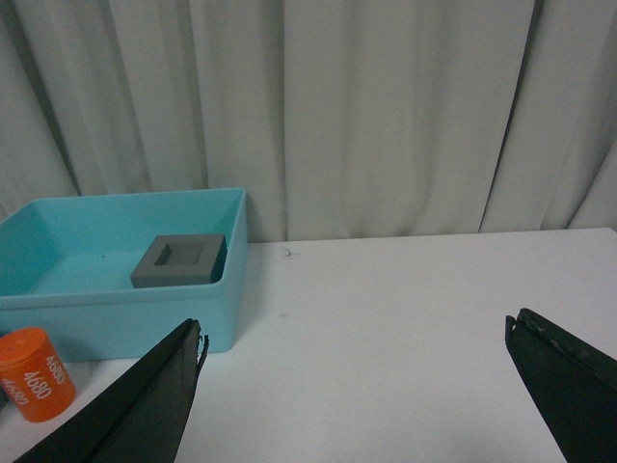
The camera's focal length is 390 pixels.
### If the camera were pointing due north, would the cylinder seen at x=35, y=380 be west or east of the square-recess cube seen at x=176, y=259?
west

### If a vertical line swept across the image from left to right, which would it hit last: the cylinder seen at x=35, y=380 or the square-recess cube seen at x=176, y=259?
the square-recess cube

